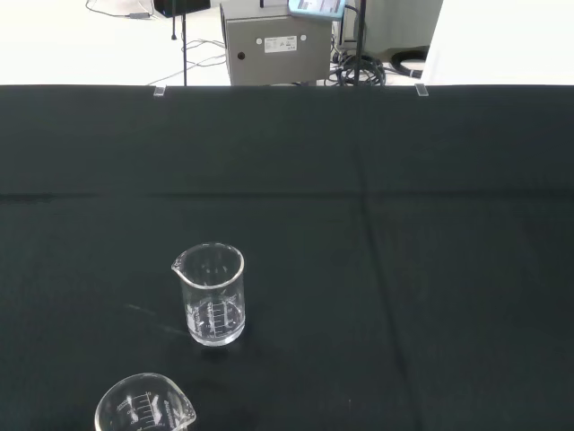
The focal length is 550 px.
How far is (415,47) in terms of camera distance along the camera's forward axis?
2.87m

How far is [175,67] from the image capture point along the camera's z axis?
2.67m

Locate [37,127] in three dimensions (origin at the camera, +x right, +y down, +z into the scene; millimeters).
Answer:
(-427, -151, 936)

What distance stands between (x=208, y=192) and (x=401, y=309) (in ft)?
1.09

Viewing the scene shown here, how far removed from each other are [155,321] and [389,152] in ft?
1.56

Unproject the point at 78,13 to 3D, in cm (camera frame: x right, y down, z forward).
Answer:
(-120.3, -115.7, 315.8)

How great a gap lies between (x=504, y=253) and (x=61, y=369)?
1.807 ft

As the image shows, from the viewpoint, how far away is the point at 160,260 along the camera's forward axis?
2.300 ft

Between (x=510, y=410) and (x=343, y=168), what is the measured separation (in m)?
0.43

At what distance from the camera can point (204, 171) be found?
2.785 feet

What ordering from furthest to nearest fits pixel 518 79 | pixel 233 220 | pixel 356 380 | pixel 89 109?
pixel 518 79 > pixel 89 109 > pixel 233 220 > pixel 356 380

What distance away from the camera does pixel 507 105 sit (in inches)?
40.18

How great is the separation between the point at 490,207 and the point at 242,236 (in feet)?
1.18

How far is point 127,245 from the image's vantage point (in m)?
0.72

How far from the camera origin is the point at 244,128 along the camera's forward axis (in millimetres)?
945

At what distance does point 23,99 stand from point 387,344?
2.615ft

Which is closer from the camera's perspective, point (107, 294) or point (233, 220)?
point (107, 294)

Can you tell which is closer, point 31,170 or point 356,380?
point 356,380

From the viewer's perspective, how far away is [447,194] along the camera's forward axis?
817 mm

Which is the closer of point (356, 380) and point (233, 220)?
point (356, 380)

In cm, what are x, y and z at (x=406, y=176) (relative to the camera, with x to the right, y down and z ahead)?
(18.2, -6.2, 85.0)

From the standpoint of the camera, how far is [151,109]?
3.240ft

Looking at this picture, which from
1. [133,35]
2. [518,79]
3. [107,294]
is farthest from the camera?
[133,35]
